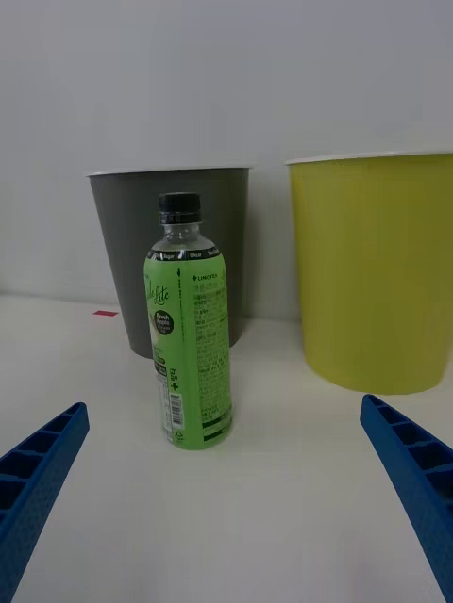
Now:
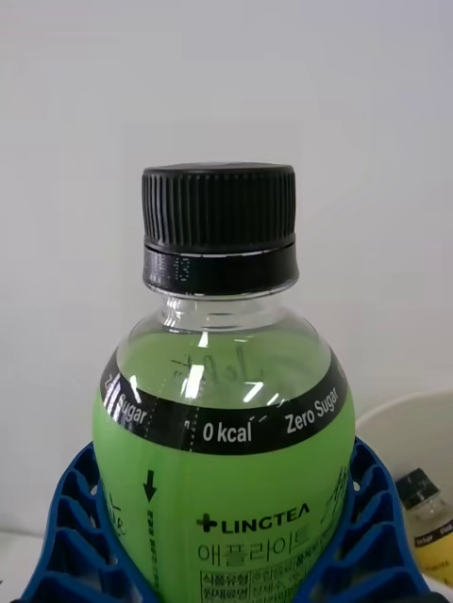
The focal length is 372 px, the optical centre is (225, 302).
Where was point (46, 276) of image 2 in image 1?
[85, 31]
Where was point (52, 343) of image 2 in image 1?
[77, 100]
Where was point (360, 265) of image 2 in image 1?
[340, 49]
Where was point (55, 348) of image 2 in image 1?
[78, 105]
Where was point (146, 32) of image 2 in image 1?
out of view
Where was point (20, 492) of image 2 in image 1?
[14, 251]
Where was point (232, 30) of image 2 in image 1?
out of view
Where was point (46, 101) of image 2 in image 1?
out of view
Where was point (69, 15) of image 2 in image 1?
out of view
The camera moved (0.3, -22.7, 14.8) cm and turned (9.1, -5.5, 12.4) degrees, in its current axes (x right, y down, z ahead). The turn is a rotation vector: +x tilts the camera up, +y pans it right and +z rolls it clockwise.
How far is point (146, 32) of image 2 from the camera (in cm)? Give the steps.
Same point in image 1: out of view, so can't triangulate
Estimated depth ≈ 34.3 cm
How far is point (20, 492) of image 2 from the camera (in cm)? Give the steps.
Same point in image 1: (14, 251)
Lens distortion: small
Without the rotation = (14, 251) rotated by (-9.1, 5.5, -12.4) degrees = (59, 351)
Disparity in y = 351 - 492 = -141 px
Pixels from centre = 351 - 302 = 49 px
Depth = (focal length × move down - pixels from centre × move ahead) / disparity = (372 × (-22.7) - 49 × 14.8) / (-141) = (-8444.4 - 725.2) / (-141) = -9169.6 / (-141) = 65.0 cm
